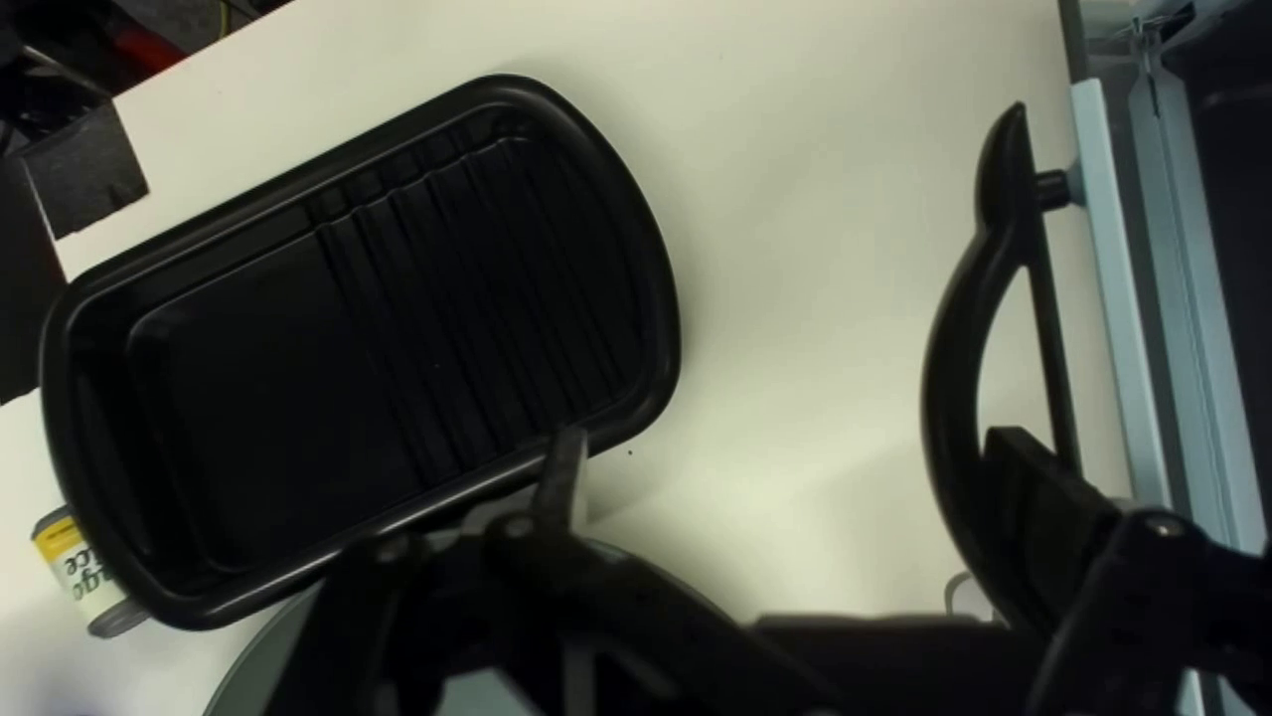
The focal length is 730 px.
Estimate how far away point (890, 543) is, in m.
0.292
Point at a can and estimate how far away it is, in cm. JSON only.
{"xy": [91, 572], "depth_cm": 29.2}
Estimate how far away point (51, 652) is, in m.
0.320
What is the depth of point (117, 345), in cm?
31.6
